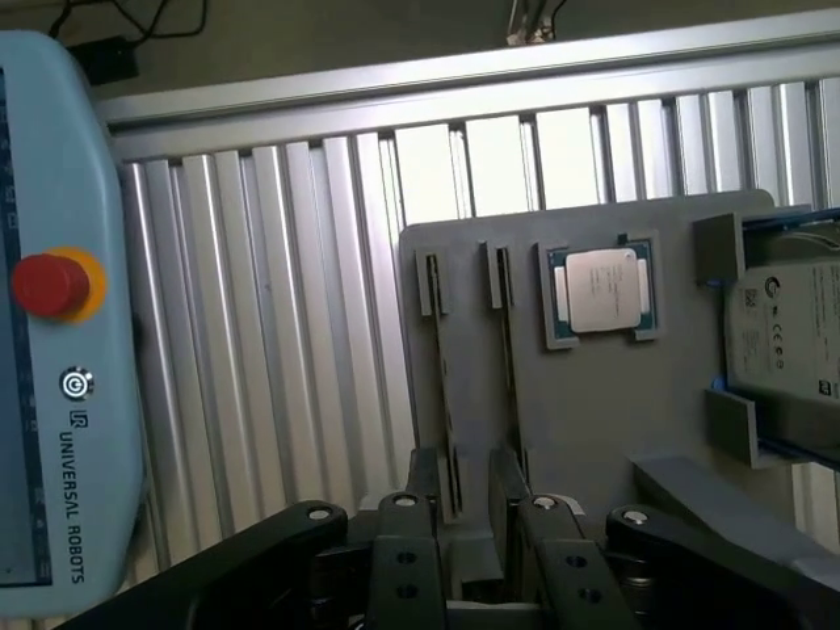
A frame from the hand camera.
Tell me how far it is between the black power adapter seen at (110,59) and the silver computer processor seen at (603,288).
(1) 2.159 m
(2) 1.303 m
2
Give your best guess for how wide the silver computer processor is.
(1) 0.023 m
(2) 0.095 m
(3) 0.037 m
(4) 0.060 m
3
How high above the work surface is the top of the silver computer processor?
0.019 m.
